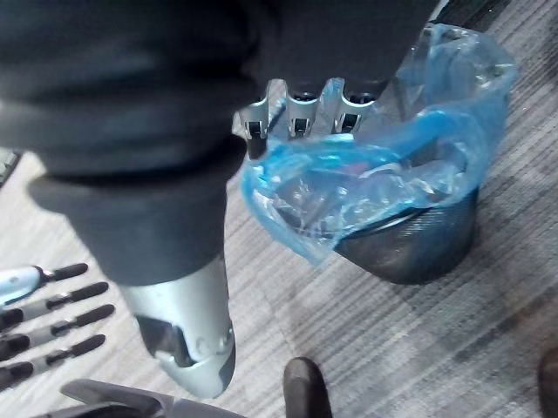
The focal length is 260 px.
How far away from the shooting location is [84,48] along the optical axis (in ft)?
0.098

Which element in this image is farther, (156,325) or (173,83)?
(156,325)

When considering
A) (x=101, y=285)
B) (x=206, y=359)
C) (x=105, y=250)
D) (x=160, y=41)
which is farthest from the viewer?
(x=101, y=285)

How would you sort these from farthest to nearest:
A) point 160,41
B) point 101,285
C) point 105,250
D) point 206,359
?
1. point 101,285
2. point 206,359
3. point 105,250
4. point 160,41

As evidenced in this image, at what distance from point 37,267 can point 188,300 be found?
21.0cm

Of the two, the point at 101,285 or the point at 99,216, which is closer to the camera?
the point at 99,216

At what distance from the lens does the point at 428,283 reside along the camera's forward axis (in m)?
0.353

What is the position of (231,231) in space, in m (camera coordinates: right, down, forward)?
(-0.095, 0.031, 0.610)

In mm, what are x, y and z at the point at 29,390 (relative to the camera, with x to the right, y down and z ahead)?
(-747, 532, 782)

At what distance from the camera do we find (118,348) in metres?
0.649

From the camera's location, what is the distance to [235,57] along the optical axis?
4.4 cm

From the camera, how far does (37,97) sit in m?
0.035

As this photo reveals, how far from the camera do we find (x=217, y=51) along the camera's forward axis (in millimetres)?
41

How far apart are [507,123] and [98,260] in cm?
51.8

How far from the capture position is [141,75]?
0.119ft

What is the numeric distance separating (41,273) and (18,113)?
23.1cm

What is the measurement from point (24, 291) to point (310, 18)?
0.255m

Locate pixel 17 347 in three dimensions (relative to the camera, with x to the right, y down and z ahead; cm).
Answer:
(-18.1, 9.3, 18.2)

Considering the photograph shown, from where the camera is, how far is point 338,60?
0.182 feet

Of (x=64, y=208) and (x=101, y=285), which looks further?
(x=101, y=285)

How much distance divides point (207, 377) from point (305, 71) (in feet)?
0.317

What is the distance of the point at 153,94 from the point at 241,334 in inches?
19.96

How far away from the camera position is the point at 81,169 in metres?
0.044
